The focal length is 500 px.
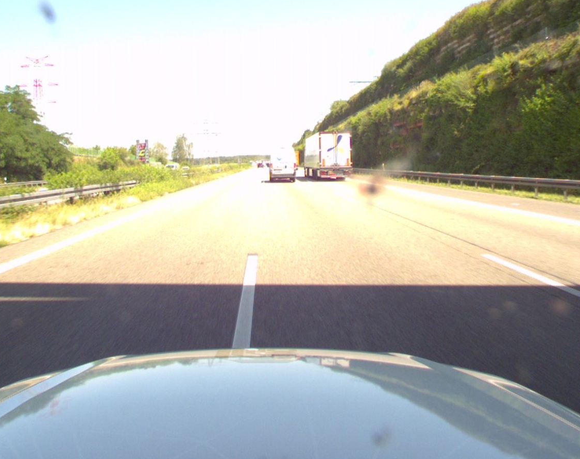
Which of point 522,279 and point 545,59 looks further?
point 545,59

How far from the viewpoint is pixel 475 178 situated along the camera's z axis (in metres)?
26.7

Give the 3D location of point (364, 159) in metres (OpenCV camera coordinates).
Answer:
(9.97, -9.75, 69.30)

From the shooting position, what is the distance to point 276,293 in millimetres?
5956

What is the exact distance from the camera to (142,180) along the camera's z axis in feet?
85.9

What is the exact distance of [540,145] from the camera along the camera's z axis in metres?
25.6

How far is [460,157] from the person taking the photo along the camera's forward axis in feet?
118

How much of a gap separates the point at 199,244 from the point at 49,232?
4.17 m

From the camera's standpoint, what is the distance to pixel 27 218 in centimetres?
1218

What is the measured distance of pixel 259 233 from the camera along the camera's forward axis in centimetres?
1069

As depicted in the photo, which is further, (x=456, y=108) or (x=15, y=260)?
(x=456, y=108)

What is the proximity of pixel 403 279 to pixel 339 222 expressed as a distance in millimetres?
6159

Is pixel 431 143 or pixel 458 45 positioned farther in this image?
pixel 458 45

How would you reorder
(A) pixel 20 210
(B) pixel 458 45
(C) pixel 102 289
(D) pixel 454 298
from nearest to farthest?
(D) pixel 454 298 → (C) pixel 102 289 → (A) pixel 20 210 → (B) pixel 458 45

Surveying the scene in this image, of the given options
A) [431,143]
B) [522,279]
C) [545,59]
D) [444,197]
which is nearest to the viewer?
[522,279]

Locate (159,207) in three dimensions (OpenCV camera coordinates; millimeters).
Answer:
(-4617, -768, 17205)

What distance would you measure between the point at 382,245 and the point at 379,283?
2.98 metres

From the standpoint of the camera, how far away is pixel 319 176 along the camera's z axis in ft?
129

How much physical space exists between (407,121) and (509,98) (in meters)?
21.6

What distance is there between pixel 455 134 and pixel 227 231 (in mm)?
29537

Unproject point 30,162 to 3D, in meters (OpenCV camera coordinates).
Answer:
(-29.47, -7.40, 53.75)

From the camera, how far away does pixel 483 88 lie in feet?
108

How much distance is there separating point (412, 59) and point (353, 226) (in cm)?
6616
